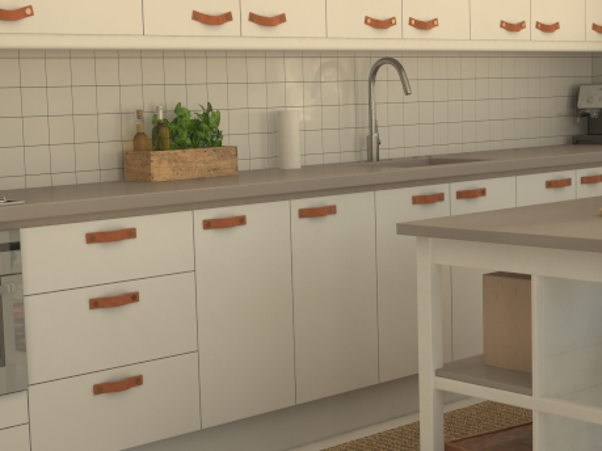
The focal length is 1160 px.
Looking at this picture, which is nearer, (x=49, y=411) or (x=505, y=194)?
(x=49, y=411)

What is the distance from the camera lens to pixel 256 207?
12.3 ft

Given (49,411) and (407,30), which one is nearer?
(49,411)

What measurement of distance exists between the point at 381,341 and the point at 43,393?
1.37 meters

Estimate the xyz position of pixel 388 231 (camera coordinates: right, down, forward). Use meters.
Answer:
(0.31, 0.02, 4.18)

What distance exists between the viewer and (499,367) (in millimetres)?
3058

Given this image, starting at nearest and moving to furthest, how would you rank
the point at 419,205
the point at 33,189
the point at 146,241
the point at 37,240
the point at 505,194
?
the point at 37,240, the point at 146,241, the point at 33,189, the point at 419,205, the point at 505,194

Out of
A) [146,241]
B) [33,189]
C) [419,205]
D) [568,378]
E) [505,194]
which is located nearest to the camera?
[568,378]

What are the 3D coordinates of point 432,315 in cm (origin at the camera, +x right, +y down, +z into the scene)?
(34, 23, 303)

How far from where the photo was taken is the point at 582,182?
195 inches

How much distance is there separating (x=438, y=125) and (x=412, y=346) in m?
1.26

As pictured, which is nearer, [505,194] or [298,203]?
[298,203]

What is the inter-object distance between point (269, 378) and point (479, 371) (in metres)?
1.00

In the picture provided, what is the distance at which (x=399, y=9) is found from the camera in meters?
4.47

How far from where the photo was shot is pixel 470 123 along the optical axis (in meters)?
5.30

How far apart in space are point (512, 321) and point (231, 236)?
1043 millimetres

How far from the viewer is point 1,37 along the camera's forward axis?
3356 mm

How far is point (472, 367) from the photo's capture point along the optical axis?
3.06 meters

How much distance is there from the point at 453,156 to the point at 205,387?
70.5 inches

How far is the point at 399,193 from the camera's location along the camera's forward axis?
420cm

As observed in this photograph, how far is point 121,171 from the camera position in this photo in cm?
405

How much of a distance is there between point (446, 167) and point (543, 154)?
0.78 m

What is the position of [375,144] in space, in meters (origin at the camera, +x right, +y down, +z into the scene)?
(0.30, -0.33, 4.76)
